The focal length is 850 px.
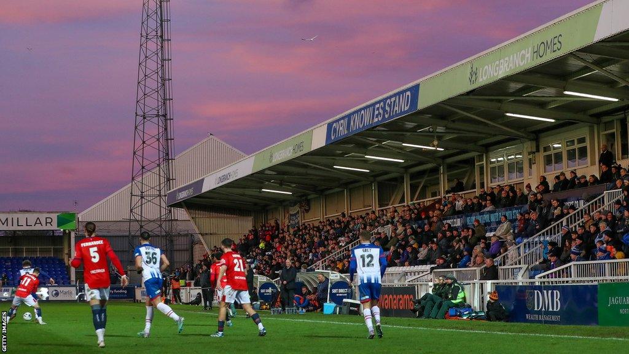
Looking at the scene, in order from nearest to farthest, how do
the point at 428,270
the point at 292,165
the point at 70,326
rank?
1. the point at 70,326
2. the point at 428,270
3. the point at 292,165

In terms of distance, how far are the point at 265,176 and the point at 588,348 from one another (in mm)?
32453

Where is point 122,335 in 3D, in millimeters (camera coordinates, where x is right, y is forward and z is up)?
(-3852, 17047, -3186)

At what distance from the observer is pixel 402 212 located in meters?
35.3

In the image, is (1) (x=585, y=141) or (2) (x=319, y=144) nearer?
(1) (x=585, y=141)

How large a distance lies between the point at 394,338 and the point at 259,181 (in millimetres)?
31616

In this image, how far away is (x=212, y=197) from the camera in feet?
177

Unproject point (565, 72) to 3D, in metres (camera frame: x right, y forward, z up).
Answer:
(6.68, 22.62, 2.77)

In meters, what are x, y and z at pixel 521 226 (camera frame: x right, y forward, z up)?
(6.24, 25.64, -1.49)

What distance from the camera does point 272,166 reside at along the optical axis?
39.6 meters

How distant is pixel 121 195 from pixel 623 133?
46.7 m

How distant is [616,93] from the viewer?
77.7ft

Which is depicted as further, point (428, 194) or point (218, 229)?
point (218, 229)

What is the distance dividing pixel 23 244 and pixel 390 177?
3165 cm

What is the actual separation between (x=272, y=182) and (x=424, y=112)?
1957cm

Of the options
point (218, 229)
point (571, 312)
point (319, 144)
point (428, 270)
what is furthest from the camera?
point (218, 229)

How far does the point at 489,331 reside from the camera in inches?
645

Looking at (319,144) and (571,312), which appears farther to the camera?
(319,144)

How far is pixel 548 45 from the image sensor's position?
20141mm

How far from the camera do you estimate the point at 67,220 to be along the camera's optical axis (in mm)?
58125

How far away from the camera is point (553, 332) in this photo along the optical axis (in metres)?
15.8

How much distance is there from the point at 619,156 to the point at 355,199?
1999 centimetres

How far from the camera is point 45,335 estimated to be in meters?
17.6
